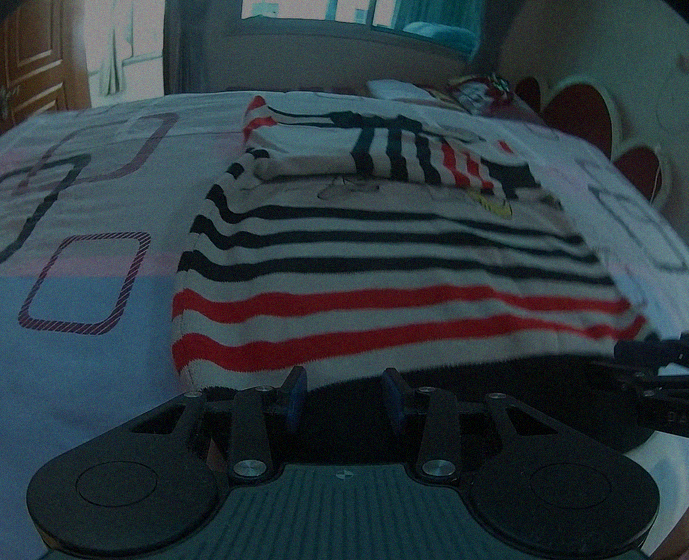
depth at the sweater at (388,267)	21.8 centimetres.
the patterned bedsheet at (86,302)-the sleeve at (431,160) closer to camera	The patterned bedsheet.
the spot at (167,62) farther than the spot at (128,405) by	112.5 centimetres.
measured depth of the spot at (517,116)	132.5 centimetres.
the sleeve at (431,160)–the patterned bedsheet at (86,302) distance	37.5 centimetres.
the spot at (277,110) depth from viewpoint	45.0 centimetres.
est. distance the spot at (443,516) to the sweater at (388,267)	18.2 centimetres.
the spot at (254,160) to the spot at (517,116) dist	168.0 centimetres.
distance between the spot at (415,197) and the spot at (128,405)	29.2 centimetres.
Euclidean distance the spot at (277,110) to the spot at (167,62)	166.4 centimetres.
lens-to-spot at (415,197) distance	30.0 centimetres.
